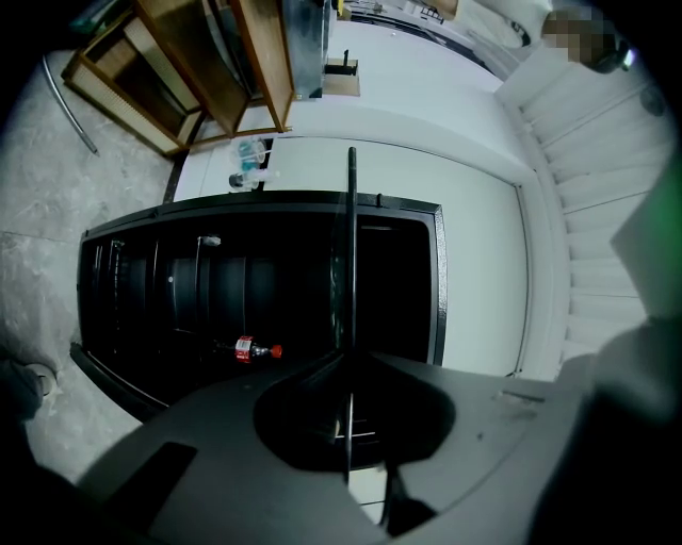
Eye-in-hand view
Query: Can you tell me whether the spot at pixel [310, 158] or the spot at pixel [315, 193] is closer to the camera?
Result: spot at pixel [315, 193]
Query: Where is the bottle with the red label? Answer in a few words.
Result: Inside the black cabinet-like unit
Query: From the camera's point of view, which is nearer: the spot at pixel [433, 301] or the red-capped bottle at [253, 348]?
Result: spot at pixel [433, 301]
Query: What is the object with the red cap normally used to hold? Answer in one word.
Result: Drinks
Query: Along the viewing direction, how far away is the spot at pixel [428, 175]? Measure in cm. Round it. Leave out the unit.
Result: 89
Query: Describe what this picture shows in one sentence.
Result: A wide-angle wrist or gripper camera view shows a black, open cabinet-like unit with a bottle inside, next to white surfaces, wooden-framed furniture and a grey marbled floor.
